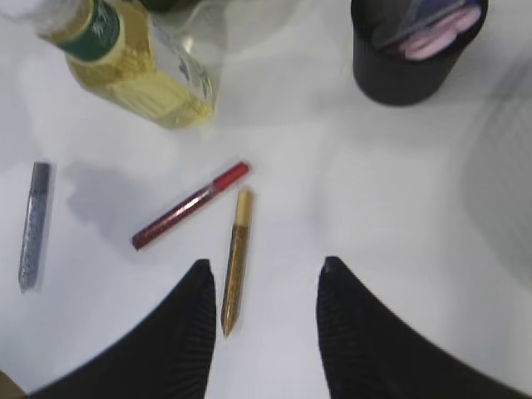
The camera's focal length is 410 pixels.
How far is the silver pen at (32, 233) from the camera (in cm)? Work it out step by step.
Actual span ≈ 12.7 cm
Endpoints: (25, 290), (43, 163)
Apparent span = √((43 − 25)² + (290 − 163)²) = 128 px
Depth = focal length × actual span / apparent span = 410 × 12.7 / 128 = 40.7 cm
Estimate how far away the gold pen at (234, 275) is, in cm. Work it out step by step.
Actual span ≈ 12.9 cm
Endpoints: (227, 336), (246, 188)
Apparent span = √((246 − 227)² + (336 − 188)²) = 149 px
Depth = focal length × actual span / apparent span = 410 × 12.9 / 149 = 35.5 cm
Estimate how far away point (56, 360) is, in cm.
39.1
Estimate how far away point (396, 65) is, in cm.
26.5
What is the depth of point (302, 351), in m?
0.344
